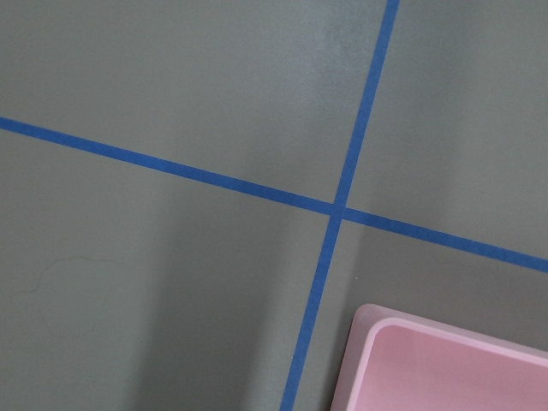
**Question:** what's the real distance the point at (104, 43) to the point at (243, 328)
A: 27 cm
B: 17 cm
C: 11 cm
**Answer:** A

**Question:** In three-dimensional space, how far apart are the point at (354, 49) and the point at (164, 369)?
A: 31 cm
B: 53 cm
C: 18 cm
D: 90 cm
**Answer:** A

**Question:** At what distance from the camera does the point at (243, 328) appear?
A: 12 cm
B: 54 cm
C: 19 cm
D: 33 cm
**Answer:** D

